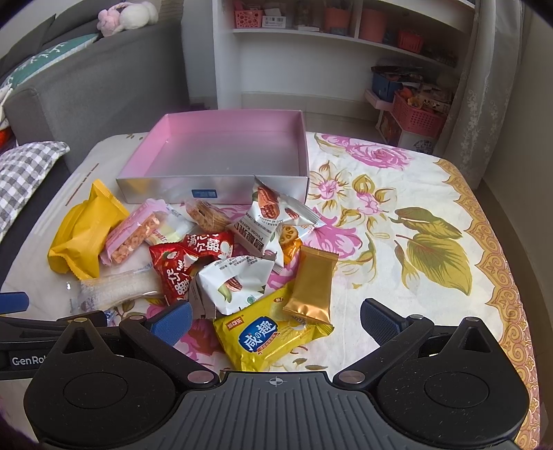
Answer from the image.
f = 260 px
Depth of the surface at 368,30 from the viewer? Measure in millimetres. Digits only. 701
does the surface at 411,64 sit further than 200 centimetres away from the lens No
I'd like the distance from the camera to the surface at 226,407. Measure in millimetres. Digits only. 46
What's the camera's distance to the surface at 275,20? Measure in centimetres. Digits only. 73.6
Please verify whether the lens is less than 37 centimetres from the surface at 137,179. Yes
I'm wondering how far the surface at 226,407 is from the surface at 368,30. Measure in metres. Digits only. 1.120
